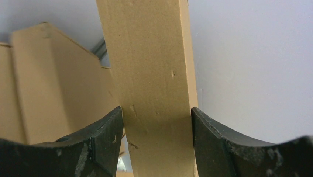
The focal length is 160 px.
For my depth test, please say which of the surface at (245, 62) and the surface at (137, 40) is the farther object. -> The surface at (245, 62).
I want to know how far the box wall located at (155, 81) is from the camera. -> 119 mm.
What's the depth of the surface at (290, 99) in this frame? -> 268 mm.
What's the depth to the surface at (104, 120)? -> 103 mm.
200 mm — is the surface at (175, 80) closer than that to the camera? -> Yes.
what's the real distance the box wall located at (155, 81) to the surface at (104, 120) -> 45 mm.
Along the viewing direction, how far away is the surface at (160, 47)? -> 112 mm.
